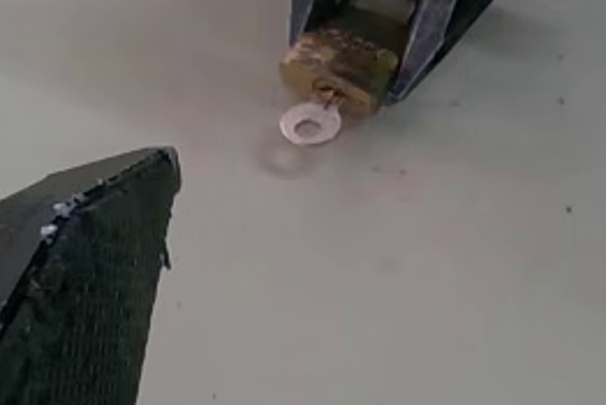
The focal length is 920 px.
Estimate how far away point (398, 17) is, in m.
0.213
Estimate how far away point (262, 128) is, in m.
0.193
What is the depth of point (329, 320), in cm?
16.6
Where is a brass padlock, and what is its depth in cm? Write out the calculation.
Location: (343, 65)
Endpoints: (322, 25), (398, 63)
Size in pixels = √((398 - 322)² + (63 - 25)²) = 85 px
Real size ≈ 2.0 cm
Distance = focal length × real size / size in pixels = 920 × 2.0 / 85 = 21.6 cm
